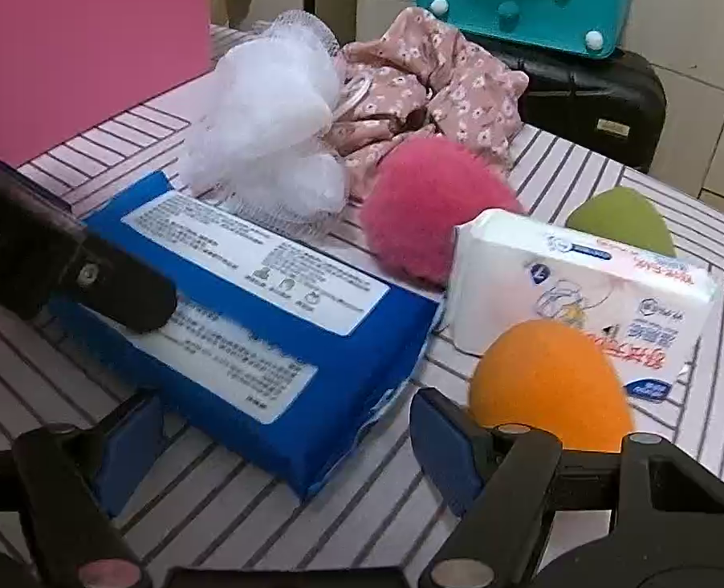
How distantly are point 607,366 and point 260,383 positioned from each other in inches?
3.57

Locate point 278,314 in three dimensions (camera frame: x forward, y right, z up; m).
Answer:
(0.175, -0.025, -0.006)

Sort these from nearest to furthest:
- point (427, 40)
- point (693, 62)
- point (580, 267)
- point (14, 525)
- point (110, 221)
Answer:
1. point (14, 525)
2. point (580, 267)
3. point (110, 221)
4. point (427, 40)
5. point (693, 62)

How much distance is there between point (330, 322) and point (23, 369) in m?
0.099

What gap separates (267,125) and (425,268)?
0.071m

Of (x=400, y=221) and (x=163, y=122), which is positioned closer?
(x=400, y=221)

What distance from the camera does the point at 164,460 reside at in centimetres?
15.2

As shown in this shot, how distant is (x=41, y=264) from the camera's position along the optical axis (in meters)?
0.105

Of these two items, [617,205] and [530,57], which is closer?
[617,205]

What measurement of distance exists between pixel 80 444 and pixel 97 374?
83 millimetres

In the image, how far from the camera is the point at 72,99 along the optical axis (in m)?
0.260

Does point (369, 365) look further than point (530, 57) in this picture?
No

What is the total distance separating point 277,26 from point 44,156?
135mm

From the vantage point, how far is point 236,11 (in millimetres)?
1236

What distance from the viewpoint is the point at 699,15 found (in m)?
0.782

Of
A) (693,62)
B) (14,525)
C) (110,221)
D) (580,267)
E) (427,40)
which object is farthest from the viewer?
(693,62)

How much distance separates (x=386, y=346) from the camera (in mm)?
172

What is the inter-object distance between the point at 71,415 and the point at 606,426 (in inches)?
5.78

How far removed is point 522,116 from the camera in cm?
79.8

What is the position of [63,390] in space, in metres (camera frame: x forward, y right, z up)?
(0.164, -0.089, -0.030)

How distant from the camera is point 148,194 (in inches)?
8.26

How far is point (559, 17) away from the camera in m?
0.726

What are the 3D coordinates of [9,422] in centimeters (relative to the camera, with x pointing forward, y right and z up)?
(15.2, -10.3, -3.9)
